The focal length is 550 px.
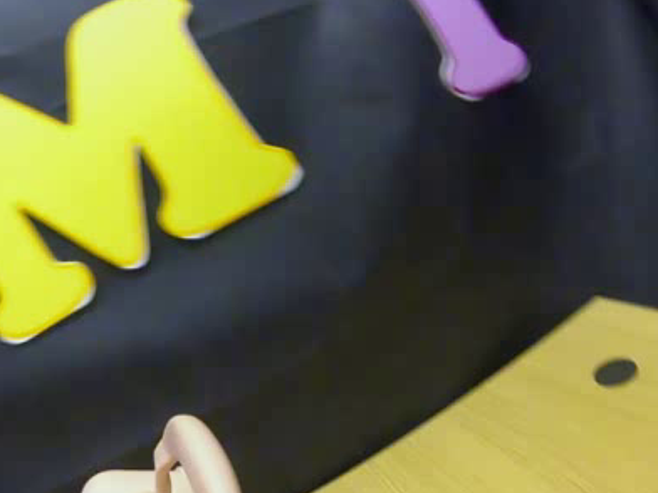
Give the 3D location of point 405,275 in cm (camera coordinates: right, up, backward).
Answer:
(7.7, -3.1, -53.3)

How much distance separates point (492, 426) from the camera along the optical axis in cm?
50.0

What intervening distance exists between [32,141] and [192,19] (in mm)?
200

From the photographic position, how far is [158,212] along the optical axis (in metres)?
0.453

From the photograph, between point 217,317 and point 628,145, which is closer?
point 217,317

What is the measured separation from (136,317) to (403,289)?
26.1cm

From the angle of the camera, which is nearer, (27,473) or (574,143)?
(27,473)

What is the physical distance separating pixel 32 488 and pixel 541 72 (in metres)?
0.783

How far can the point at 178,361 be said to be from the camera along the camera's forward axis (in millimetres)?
455

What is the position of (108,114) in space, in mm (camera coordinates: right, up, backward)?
(-187, 142, -436)

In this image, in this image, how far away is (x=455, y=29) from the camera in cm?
55.7

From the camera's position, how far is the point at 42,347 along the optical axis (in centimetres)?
41.2

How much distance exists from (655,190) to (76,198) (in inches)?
29.38

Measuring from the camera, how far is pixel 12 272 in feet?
1.322

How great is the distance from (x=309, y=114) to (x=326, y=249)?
0.484ft

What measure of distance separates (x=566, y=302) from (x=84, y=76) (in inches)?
23.51

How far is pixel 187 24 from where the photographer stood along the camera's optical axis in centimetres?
46.2

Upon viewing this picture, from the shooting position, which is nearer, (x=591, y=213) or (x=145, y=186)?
(x=145, y=186)

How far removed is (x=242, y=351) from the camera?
1.557 ft

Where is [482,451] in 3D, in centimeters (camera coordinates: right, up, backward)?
(15.8, -21.6, -46.8)

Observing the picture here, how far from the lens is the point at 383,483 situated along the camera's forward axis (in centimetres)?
47.5
